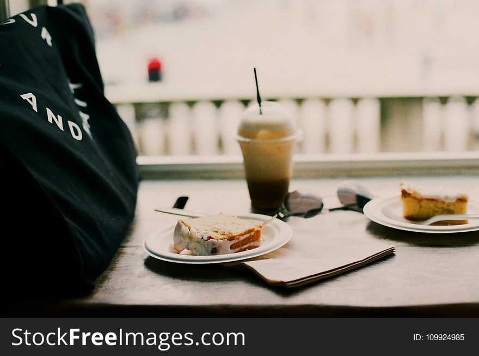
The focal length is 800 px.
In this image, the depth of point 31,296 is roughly 84 centimeters.
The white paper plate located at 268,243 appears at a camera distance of 93 centimeters.
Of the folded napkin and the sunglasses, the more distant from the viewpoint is the sunglasses.
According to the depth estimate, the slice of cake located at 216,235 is 92 centimeters from the camera.
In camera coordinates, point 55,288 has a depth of 84 centimeters.
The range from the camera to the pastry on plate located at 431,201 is 101 centimeters.
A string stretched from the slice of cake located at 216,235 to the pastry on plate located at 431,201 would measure 29 centimeters.
